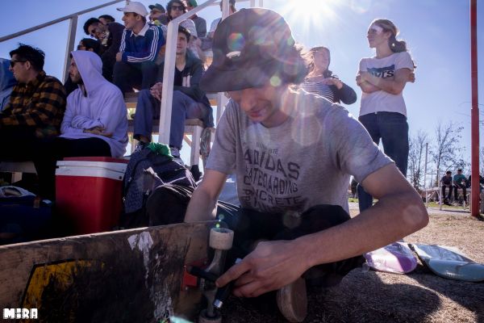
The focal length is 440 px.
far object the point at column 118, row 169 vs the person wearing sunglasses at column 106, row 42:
The person wearing sunglasses at column 106, row 42
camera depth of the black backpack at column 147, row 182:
258 cm
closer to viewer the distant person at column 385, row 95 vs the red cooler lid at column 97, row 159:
The red cooler lid
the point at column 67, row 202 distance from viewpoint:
264 cm
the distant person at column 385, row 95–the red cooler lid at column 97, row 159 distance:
206 cm
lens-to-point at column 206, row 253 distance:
170 cm
